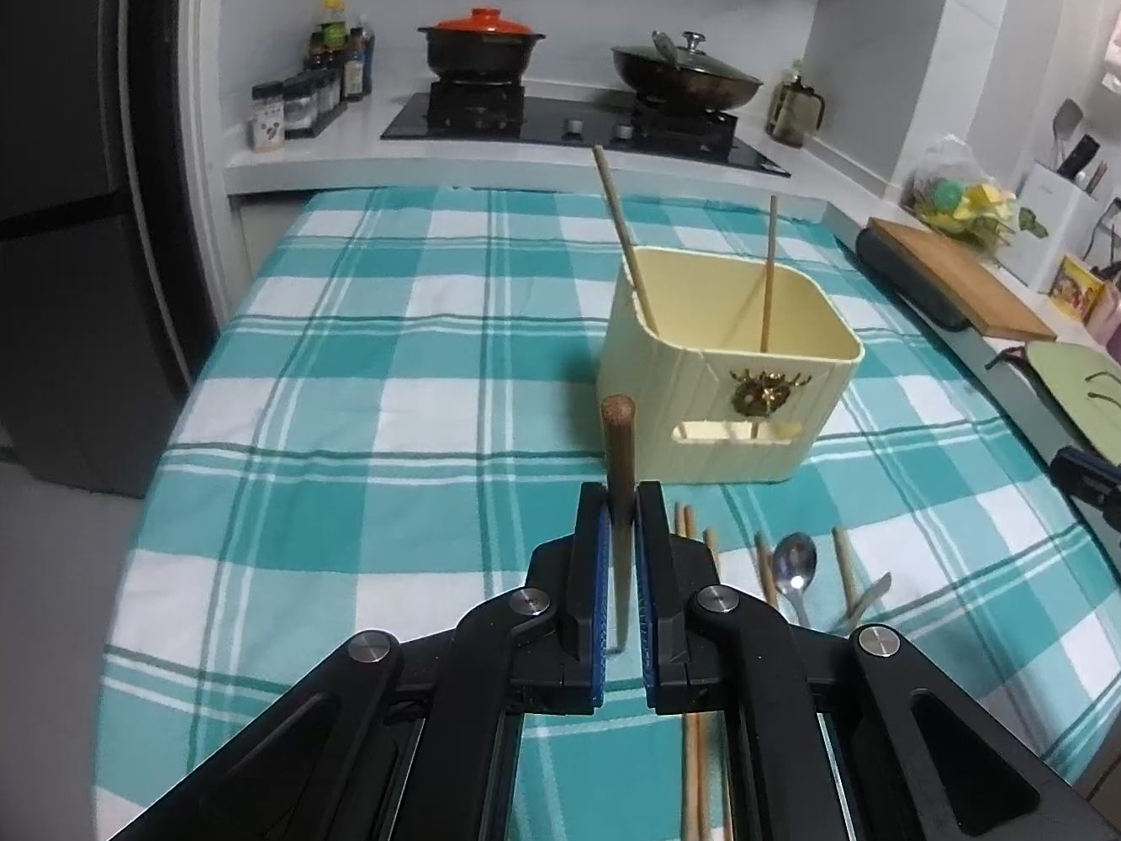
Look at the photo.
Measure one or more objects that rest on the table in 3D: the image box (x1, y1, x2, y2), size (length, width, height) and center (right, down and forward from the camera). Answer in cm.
metal spoon: [771, 532, 817, 628], [5.0, 2.8, 2.4], [15.0, 10.7, 30.4] cm

